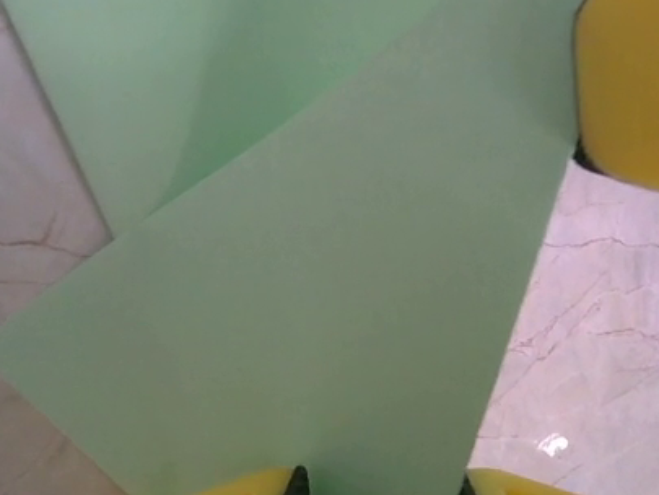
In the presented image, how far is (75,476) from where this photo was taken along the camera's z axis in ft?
0.288

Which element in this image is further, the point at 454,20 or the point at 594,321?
the point at 594,321

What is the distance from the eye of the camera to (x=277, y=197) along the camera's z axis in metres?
0.085

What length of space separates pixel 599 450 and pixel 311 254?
0.389ft

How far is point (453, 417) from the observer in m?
0.089

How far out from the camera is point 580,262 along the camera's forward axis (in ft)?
0.489

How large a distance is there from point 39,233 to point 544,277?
10.4 cm

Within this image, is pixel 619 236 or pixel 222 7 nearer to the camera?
pixel 222 7

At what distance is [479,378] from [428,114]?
0.036 metres

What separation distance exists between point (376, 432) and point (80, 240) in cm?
4.8

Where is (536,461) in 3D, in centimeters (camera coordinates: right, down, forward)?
(4.9, 5.1, 14.7)

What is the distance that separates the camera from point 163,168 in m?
0.090

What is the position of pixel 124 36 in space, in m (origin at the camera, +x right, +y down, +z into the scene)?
(-0.027, -0.027, 0.085)

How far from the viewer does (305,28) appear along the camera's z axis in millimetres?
100

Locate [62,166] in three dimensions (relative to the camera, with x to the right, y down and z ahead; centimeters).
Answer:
(-3.4, -1.0, 8.3)

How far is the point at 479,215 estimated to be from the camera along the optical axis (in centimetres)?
8.1

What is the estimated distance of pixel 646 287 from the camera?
0.551 feet

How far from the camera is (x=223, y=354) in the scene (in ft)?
0.298

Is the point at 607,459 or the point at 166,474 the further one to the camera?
the point at 607,459
